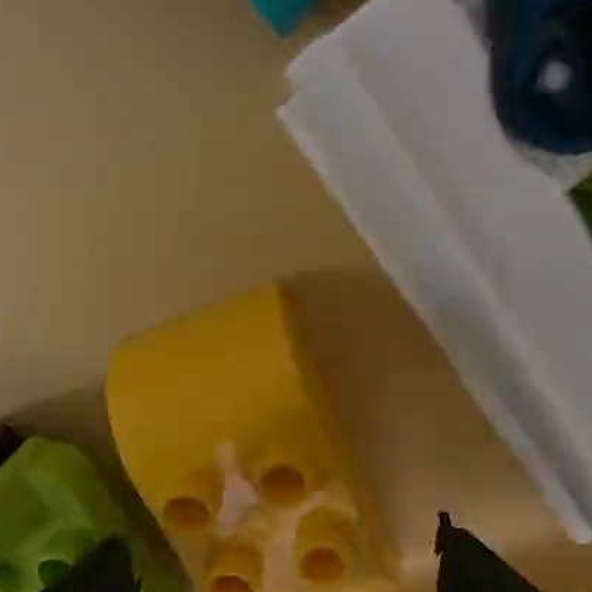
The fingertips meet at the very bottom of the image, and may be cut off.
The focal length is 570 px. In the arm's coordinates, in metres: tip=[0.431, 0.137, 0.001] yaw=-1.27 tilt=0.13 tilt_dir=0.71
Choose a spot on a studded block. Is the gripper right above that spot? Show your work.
Studded block: pixel (243, 455)
Going straight down, the gripper lands at: (287, 557)
Gap right in the picture ≈ -0.008 m
Gap up in the picture ≈ 0.019 m
Picture right, in the arm's axes = (cos(yaw), sin(yaw)) = (cos(-1.27), sin(-1.27)) = (0.296, -0.955)
Picture up, in the arm's axes = (-sin(yaw), cos(yaw)) = (0.955, 0.296)
Move = gap right × picture right + gap up × picture up = -0.008 × (0.296, -0.955) + 0.019 × (0.955, 0.296) = (0.016, 0.013) m
Target = tip + move = (0.431, 0.137) + (0.016, 0.013) = (0.447, 0.150) m
Distance to move = √(0.016² + 0.013²) = 0.021 m
Lined up (within 0.02 m)? 0.021 ≥ 0.02, so no
